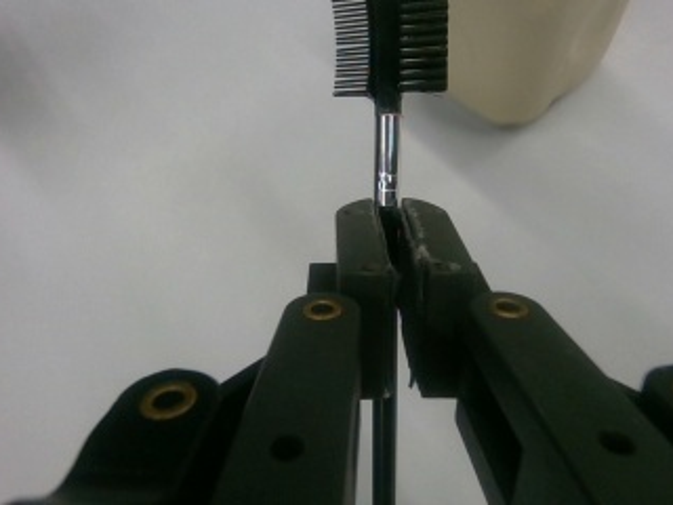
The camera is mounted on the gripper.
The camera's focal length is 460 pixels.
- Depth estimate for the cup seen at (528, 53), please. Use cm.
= 18.2
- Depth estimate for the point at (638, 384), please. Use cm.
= 16.8
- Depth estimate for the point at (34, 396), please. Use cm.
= 21.6
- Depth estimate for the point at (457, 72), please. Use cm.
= 21.7
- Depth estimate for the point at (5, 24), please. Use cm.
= 35.2
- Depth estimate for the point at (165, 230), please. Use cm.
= 24.2
